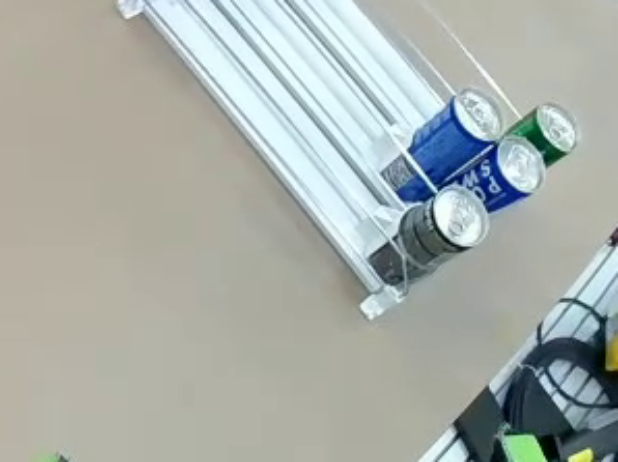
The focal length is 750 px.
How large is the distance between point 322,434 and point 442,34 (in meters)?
0.480

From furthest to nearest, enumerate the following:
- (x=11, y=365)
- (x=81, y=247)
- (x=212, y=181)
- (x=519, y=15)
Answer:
(x=519, y=15)
(x=212, y=181)
(x=81, y=247)
(x=11, y=365)

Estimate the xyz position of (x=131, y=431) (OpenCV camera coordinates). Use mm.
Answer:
(-134, 154, 551)

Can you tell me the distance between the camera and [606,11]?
3.351 ft

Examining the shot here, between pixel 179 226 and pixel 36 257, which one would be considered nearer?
pixel 36 257

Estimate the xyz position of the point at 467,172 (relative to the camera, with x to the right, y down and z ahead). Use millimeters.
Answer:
(139, -51, 645)

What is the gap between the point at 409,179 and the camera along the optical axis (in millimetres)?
700

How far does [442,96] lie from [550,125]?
0.577 ft

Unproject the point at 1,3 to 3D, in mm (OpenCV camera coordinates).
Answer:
(-279, -213, 630)

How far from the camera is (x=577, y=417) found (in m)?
0.909

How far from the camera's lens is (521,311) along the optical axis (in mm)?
748

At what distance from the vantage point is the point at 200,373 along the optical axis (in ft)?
1.933

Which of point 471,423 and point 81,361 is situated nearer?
point 81,361

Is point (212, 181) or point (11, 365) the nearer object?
point (11, 365)

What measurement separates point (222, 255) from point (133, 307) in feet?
0.300

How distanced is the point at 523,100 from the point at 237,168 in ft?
1.272

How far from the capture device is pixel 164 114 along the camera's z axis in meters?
0.658

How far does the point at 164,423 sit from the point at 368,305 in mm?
211

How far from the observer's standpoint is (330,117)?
72.5 centimetres

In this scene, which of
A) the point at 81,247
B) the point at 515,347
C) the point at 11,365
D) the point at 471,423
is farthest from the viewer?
the point at 471,423

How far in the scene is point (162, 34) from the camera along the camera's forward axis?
0.686m

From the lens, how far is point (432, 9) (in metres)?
0.854

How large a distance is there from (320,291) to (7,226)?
0.897 feet
